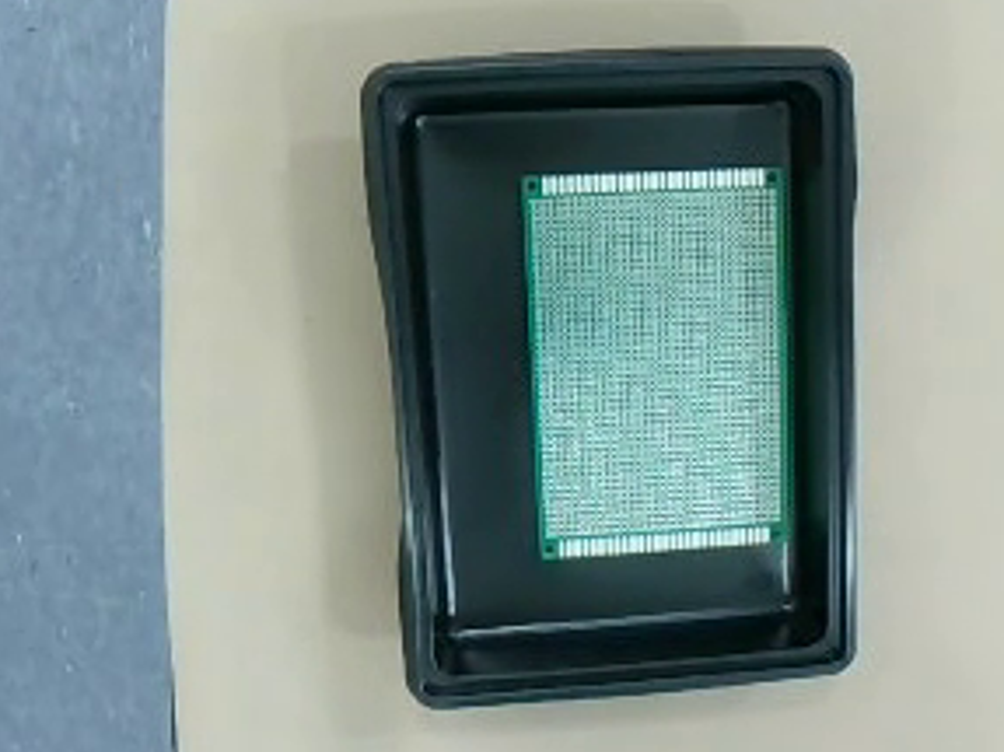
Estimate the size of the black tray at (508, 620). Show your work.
Physical size ≈ 18.9 cm
Edge pixels: (603, 54), (645, 689)
Size in pixels = sqrt((645 - 603)^2 + (689 - 54)^2) = 636 px
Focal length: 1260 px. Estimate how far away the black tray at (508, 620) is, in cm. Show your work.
Distance = focal length * physical size / size in pixels = 1260 * 18.9 / 636 = 37.4 cm
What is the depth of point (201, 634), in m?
0.395
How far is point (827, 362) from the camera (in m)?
0.364
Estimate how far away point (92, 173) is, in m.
1.204
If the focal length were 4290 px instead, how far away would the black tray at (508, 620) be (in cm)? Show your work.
Distance = focal length * physical size / size in pixels = 4290 * 18.9 / 636 = 127.5 cm
